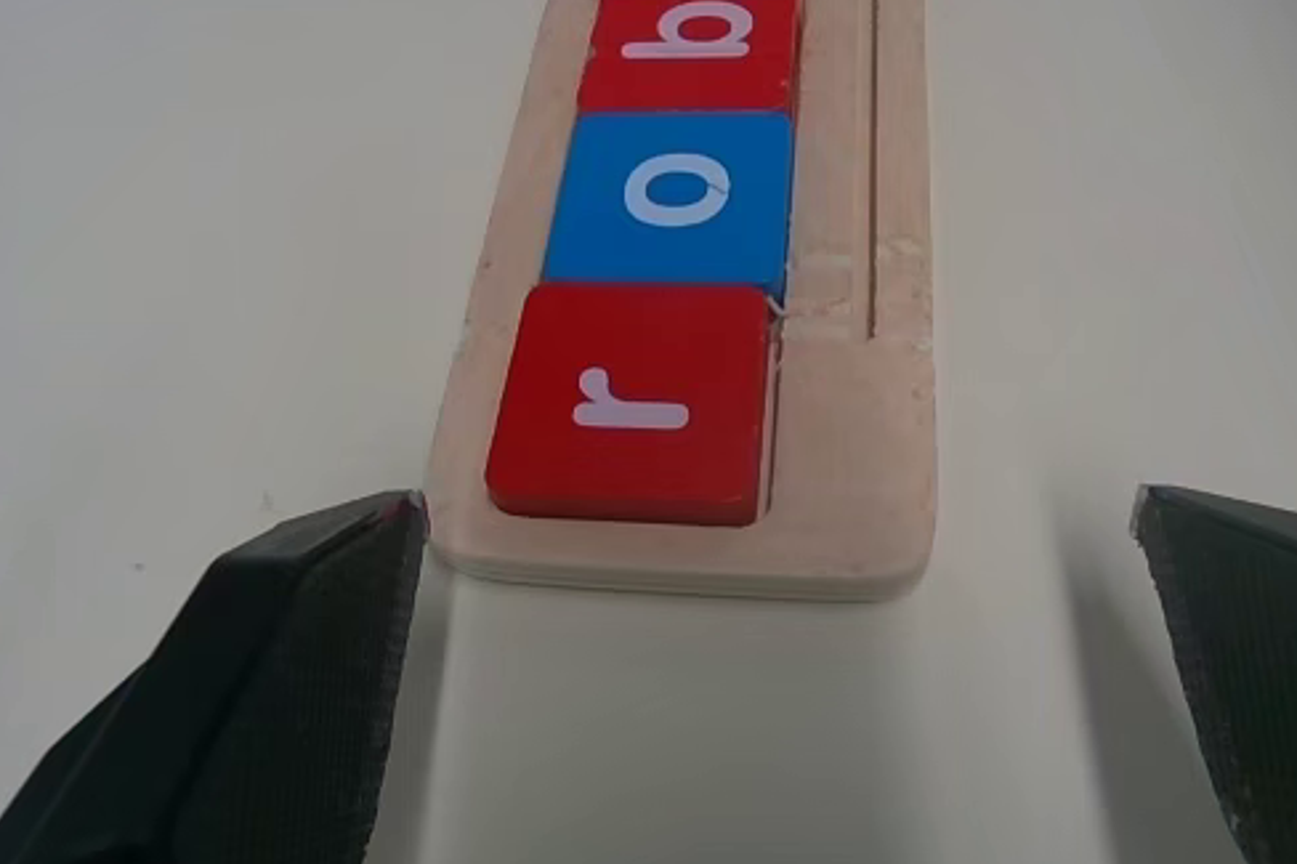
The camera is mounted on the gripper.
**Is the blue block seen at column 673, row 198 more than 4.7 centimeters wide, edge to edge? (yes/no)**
no

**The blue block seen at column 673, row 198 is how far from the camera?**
14.0 centimeters

